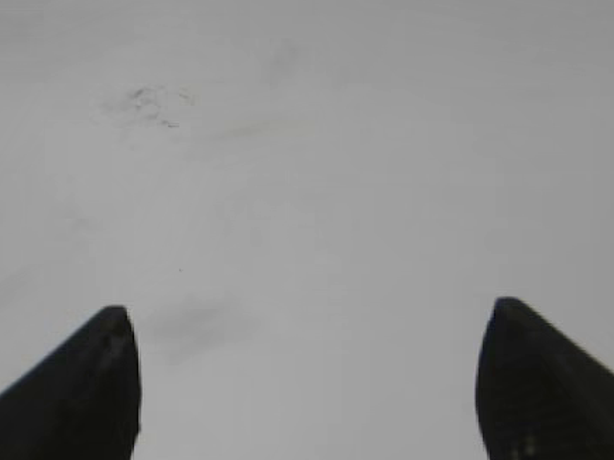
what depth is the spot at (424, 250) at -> about 40.0cm
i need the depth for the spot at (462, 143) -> about 44.7cm
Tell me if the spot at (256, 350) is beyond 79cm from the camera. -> no
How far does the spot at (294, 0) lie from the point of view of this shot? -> about 54.5cm
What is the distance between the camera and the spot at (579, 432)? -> about 8.6cm
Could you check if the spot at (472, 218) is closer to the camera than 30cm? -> no
